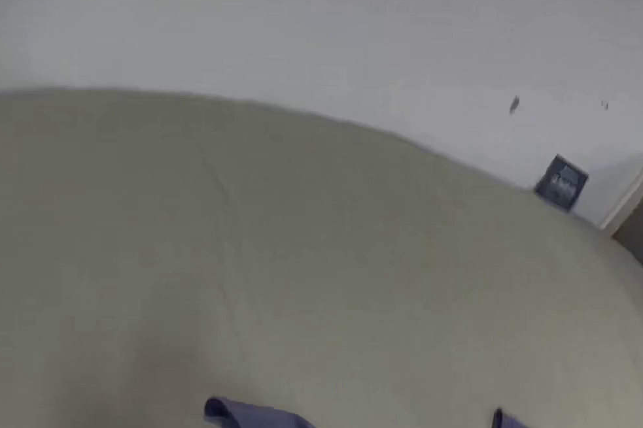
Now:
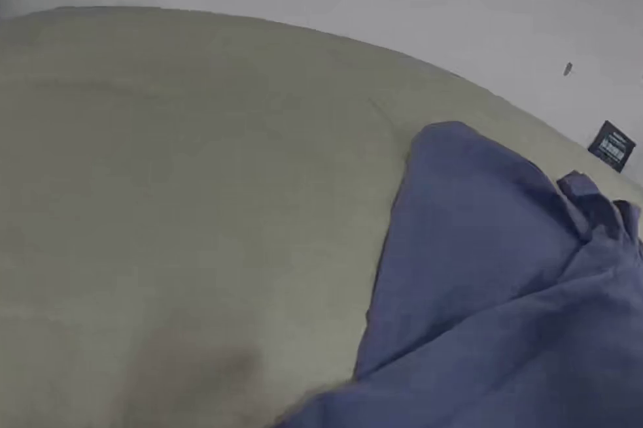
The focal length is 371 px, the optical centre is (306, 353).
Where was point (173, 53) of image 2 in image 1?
[0, 263]
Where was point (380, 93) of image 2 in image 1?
[247, 275]
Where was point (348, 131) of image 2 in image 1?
out of view
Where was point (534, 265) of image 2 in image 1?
out of view
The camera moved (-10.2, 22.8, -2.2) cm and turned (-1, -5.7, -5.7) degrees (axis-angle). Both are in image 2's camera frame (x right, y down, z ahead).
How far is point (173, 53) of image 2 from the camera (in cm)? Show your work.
Match in image 1: (0, 263)
Lens distortion: too large to triangulate
Depth ≈ 31.8 cm
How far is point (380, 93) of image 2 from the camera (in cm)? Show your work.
Match in image 1: (247, 275)
Lens distortion: too large to triangulate
Depth ≈ 36.9 cm
